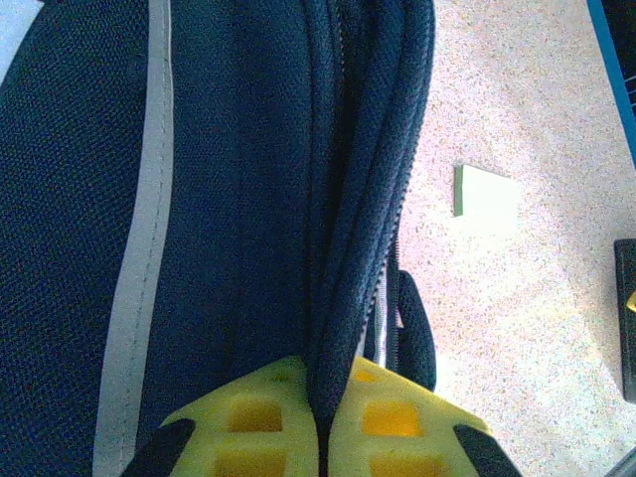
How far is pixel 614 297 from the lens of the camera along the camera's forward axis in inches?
18.50

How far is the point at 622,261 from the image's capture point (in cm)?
48.0

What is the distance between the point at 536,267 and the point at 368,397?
414 millimetres

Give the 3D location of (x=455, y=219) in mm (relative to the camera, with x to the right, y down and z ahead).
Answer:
(134, -18, 377)

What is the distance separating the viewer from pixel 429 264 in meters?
0.36

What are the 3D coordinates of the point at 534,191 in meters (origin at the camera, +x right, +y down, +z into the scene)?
(0.243, -0.052, 0.431)

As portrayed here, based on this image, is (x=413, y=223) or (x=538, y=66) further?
(x=538, y=66)

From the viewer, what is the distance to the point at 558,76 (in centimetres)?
47.8

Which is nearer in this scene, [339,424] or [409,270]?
[339,424]

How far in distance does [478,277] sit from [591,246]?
194 mm

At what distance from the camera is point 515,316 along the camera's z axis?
1.296 ft

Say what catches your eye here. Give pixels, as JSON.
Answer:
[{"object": "backpack", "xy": [229, 199]}]

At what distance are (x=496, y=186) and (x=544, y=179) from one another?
3.67 inches

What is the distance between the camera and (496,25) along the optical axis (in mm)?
440

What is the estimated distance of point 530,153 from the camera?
436mm

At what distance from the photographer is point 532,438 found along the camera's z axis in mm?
383

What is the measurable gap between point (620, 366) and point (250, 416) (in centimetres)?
55.2

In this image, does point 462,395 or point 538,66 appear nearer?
point 462,395
